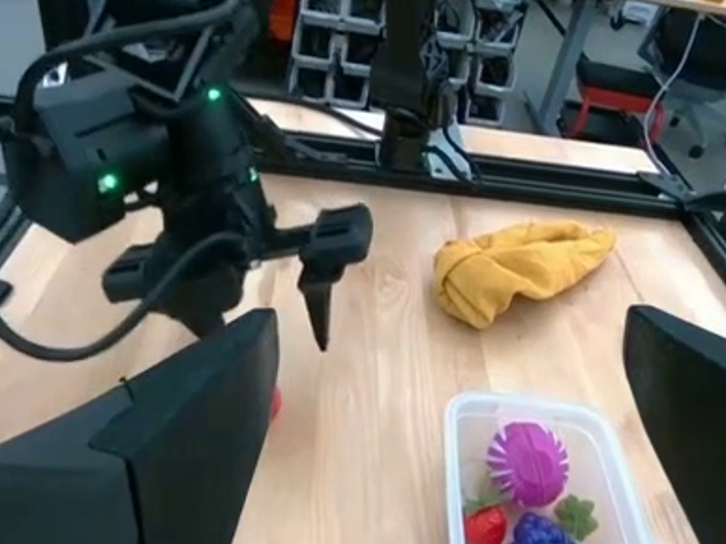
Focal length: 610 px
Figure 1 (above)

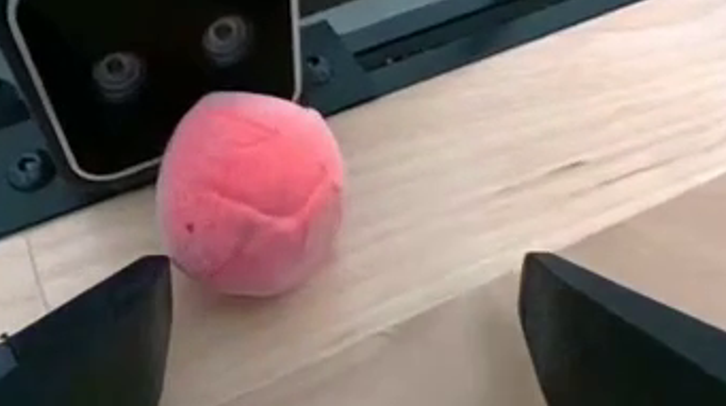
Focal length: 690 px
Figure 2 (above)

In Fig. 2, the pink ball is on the left.
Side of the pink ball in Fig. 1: right.
